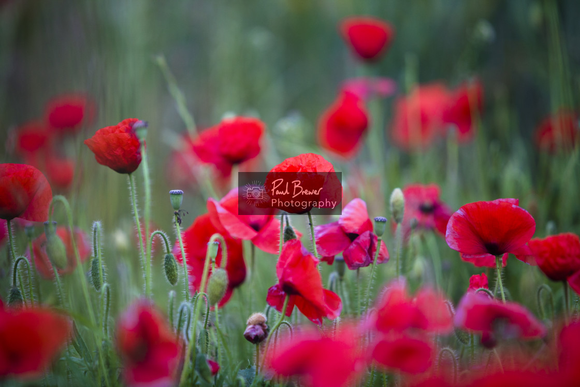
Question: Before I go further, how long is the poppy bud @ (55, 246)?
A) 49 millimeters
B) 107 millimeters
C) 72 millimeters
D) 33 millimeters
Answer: D)

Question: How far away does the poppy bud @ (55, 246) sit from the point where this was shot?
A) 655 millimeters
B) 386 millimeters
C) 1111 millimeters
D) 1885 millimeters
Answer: B)

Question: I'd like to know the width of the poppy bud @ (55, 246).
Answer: 12 millimeters

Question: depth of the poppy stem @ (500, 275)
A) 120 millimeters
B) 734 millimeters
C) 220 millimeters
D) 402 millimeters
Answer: D)

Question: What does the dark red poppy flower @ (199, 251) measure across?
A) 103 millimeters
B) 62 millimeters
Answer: B)

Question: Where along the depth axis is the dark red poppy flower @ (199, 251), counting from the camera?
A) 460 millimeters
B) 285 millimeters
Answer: A)

